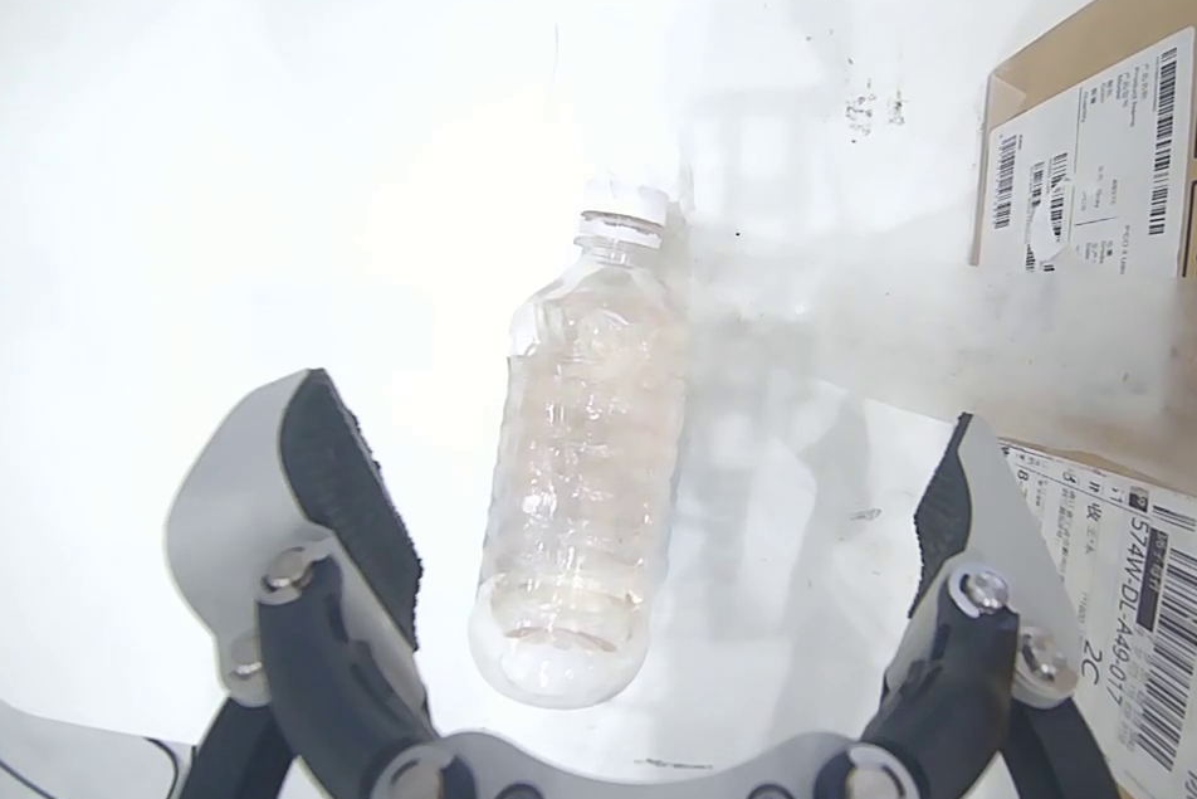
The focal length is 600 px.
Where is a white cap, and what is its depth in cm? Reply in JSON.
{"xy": [604, 193], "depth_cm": 23.2}
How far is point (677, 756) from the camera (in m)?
0.276
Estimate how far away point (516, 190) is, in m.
0.236
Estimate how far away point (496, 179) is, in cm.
23.5
